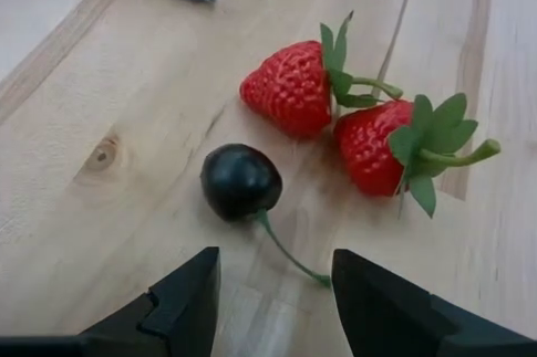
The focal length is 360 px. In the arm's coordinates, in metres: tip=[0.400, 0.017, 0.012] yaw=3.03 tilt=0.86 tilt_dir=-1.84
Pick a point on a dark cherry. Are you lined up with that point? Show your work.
Dark cherry: pixel (240, 180)
Where the gripper would land if it went straight down: (262, 285)
Gap right in the picture ~ -0.012 m
Gap up in the picture ~ 0.027 m
Picture right, in the arm's axes = (cos(yaw), sin(yaw)) = (cos(3.03), sin(3.03)) = (-0.994, 0.111)
Picture up, in the arm's axes = (-sin(yaw), cos(yaw)) = (-0.111, -0.994)
Move = gap right * picture right + gap up * picture up = -0.012 * (-0.994, 0.111) + 0.027 * (-0.111, -0.994) = (0.009, -0.028) m
Goal = tip + move = (0.400, 0.017) + (0.009, -0.028) = (0.409, -0.011) m
Distance to move = sqrt(0.009**2 + (-0.028)**2) = 0.029 m
Lined up (within 0.02 m)? 0.029 >= 0.02, so no
